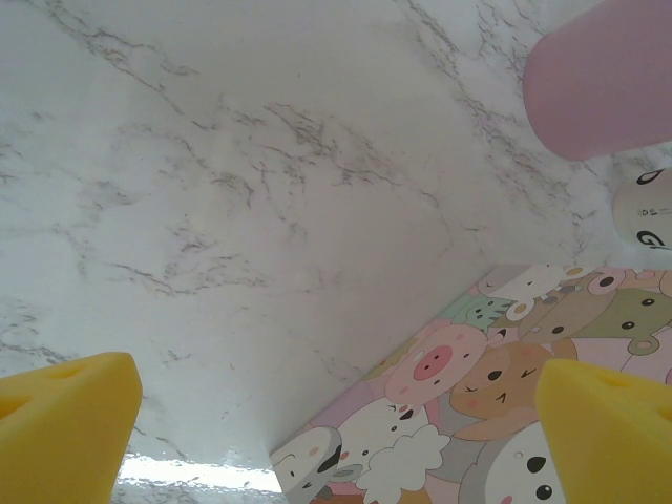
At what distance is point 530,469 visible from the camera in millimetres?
147

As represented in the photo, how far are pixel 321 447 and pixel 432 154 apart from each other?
200mm

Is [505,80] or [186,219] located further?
[505,80]

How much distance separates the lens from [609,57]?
25.5 centimetres

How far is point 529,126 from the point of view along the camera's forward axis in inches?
12.48

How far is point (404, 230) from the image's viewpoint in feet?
0.910

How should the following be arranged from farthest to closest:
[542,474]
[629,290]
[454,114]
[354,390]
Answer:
[454,114]
[354,390]
[629,290]
[542,474]

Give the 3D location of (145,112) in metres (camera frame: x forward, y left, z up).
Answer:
(0.220, 0.102, 0.075)

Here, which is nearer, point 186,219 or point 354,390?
point 186,219

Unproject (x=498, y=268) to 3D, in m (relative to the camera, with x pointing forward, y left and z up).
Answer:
(0.301, -0.121, -0.013)

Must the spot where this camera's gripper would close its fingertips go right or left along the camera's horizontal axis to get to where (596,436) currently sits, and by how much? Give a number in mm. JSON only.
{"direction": "right", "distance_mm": 47}

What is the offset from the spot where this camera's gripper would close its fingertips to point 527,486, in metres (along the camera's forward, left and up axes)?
(0.047, -0.067, -0.053)

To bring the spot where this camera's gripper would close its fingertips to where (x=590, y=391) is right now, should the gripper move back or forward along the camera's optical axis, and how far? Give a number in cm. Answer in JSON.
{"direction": "back", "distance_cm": 2.0}

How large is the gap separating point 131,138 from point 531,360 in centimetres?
23.3

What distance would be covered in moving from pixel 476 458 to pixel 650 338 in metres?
0.088

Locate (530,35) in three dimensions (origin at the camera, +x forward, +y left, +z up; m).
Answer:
(0.317, -0.154, 0.169)

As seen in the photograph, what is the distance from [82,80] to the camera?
20.9 cm

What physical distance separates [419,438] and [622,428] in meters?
0.136

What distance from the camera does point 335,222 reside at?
0.852 feet

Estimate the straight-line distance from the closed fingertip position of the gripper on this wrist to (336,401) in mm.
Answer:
175

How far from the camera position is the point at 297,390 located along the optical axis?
0.251 meters

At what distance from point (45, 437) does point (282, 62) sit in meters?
0.232

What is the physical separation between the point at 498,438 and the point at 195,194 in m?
0.192

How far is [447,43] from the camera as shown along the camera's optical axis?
289 mm

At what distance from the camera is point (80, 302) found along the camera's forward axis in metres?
0.209

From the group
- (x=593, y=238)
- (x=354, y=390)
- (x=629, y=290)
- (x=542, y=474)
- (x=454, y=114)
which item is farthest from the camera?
(x=593, y=238)
